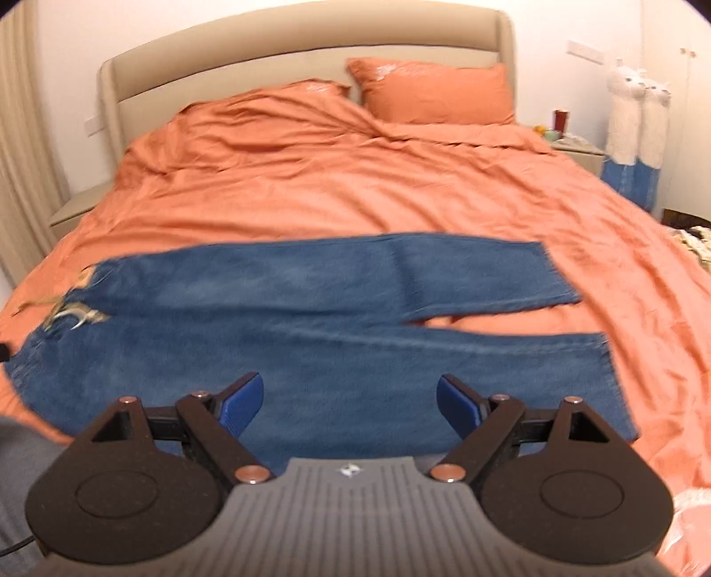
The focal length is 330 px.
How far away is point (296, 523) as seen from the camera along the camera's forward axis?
43 mm

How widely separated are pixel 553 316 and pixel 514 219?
247 millimetres

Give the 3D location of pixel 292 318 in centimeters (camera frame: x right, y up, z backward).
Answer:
(-7.6, -2.3, -40.6)

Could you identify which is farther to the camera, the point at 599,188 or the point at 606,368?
the point at 599,188

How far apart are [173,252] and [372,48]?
44.04 inches

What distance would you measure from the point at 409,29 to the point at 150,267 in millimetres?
1281

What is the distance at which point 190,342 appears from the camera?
0.367 metres

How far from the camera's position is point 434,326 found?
381 mm

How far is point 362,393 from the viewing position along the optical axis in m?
0.315

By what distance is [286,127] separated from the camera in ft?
2.979

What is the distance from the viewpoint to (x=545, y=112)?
4.103ft

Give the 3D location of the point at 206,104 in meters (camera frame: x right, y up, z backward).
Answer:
(-0.553, 0.735, -1.010)

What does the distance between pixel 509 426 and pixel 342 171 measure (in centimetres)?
75.2

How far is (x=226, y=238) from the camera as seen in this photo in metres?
0.561

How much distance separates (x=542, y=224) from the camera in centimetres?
53.2

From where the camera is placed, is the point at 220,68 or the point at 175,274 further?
the point at 220,68

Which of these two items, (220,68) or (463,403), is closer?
(463,403)

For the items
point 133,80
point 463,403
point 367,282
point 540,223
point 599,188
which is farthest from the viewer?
point 133,80

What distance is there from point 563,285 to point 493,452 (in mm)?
450

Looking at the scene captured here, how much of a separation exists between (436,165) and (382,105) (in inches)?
18.30

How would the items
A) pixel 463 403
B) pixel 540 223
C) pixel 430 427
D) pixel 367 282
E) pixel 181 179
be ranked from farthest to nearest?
pixel 181 179 > pixel 540 223 > pixel 367 282 > pixel 430 427 > pixel 463 403

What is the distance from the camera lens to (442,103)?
98.3 cm

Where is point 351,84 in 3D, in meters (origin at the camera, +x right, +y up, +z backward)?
(-0.009, 0.835, -1.096)
